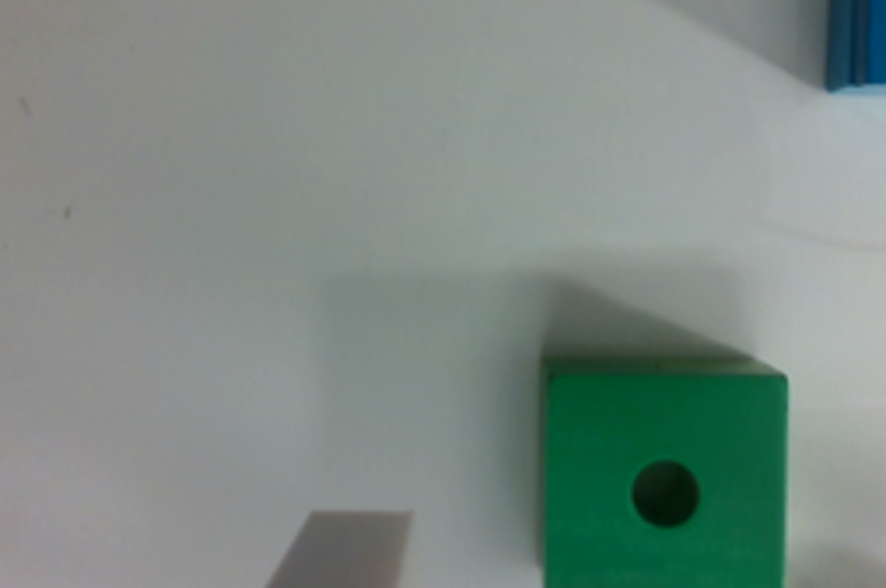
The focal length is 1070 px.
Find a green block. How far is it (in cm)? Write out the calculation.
Pixel: (667, 453)
Edge pixels: (544, 486), (786, 486)
Span in pixels = 786 - 544 = 242 px
Physical span ~ 5.9 cm
Depth = focal length * physical span / span in pixels = 1070 * 5.9 / 242 = 26.1 cm
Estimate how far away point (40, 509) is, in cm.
29.8
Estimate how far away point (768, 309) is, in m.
0.293
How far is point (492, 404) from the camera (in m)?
0.295
